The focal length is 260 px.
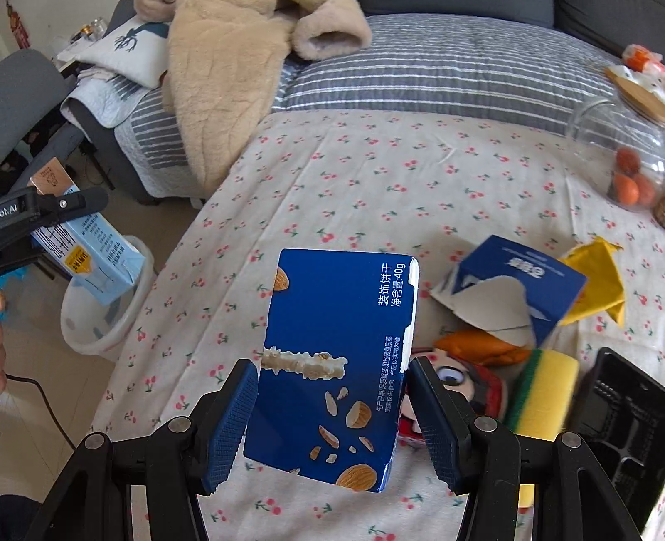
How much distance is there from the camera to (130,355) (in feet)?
0.838

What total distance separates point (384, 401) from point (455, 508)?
0.472 ft

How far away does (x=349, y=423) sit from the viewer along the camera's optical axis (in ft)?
0.322

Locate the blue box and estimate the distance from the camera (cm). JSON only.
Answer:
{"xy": [337, 366], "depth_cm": 10.5}

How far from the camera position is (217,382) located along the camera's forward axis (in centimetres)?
23.1

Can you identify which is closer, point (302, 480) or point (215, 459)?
point (215, 459)

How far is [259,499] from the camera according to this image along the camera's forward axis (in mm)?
170

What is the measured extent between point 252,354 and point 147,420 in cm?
14.6

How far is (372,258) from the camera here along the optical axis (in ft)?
0.369

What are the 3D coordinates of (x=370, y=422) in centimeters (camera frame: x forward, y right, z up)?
(9.7, 1.4, -5.4)

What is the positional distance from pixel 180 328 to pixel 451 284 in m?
0.267

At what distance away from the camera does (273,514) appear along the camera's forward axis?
0.162 meters

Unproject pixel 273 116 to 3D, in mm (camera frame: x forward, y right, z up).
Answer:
(403, -100, 269)

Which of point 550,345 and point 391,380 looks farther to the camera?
point 550,345

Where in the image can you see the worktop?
(374,187)

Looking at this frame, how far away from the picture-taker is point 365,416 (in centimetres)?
9.8

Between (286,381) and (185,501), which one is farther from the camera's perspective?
(286,381)

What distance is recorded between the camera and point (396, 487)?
161 millimetres
